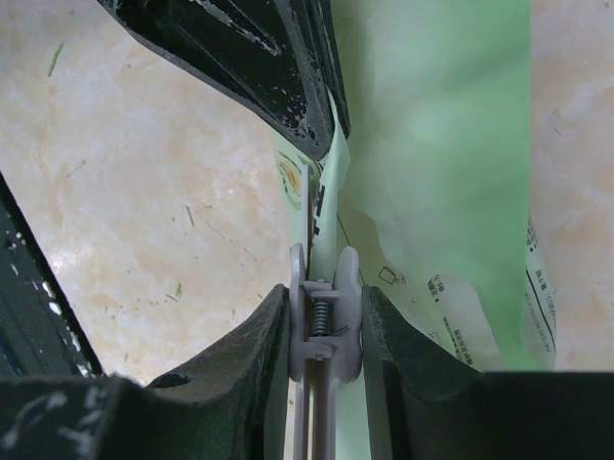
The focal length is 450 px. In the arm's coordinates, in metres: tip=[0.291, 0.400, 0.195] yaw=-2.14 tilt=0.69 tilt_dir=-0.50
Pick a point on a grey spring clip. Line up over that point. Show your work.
Grey spring clip: at (324, 332)
Spot straight below the gripper: (332, 292)
Offset right in the picture ≈ -0.002 m
Offset up in the picture ≈ -0.012 m
Picture right, in the arm's axes = (cos(yaw), sin(yaw)) = (cos(-2.14), sin(-2.14)) = (-0.539, -0.842)
Picture up, in the arm's axes = (-sin(yaw), cos(yaw)) = (0.842, -0.539)
Move = offset right × picture right + offset up × picture up = -0.002 × (-0.539, -0.842) + (-0.012) × (0.842, -0.539) = (-0.009, 0.008) m
New position = tip + move = (0.291, 0.400) + (-0.009, 0.008) = (0.282, 0.408) m
Length of the move = √((-0.009)² + 0.008²) = 0.012 m
Lined up before moving (within 0.02 m)? 0.012 < 0.02, so yes
